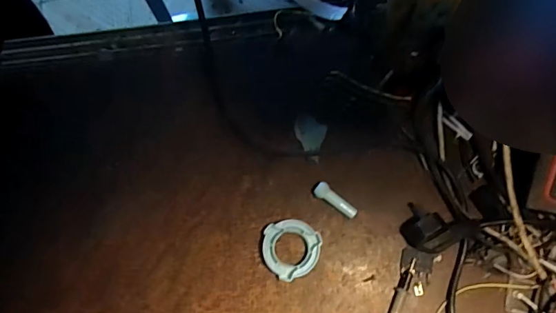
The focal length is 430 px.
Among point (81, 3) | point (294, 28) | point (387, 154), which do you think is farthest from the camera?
point (81, 3)

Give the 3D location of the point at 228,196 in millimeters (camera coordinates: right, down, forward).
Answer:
(-50, 41, 435)

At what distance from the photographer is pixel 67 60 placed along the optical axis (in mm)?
485

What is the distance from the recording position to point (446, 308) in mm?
403

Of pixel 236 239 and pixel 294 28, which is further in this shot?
pixel 294 28

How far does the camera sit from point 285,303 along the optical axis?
407mm

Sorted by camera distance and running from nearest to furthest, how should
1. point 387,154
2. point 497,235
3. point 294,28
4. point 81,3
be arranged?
point 497,235
point 387,154
point 294,28
point 81,3

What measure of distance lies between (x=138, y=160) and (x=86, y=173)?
5.3cm

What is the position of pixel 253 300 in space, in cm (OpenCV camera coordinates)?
(-2.3, 13.7, 40.8)

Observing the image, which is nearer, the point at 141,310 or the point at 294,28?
the point at 141,310

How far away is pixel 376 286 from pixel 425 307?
4.8cm

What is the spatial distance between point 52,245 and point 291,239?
23.7 centimetres

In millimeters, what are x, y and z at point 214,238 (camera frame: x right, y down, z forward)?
(-62, 81, 423)

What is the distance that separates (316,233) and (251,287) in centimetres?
8.1

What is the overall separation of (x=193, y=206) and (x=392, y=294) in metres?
0.211

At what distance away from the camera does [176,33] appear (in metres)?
0.505

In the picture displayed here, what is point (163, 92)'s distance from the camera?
47.4 cm

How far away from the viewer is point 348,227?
1.390 ft

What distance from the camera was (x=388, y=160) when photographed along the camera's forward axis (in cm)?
44.0

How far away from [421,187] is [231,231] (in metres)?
0.196

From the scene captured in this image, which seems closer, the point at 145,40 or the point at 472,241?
the point at 472,241

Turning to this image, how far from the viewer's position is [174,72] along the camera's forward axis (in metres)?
0.481

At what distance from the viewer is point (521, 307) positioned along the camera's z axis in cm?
39.8
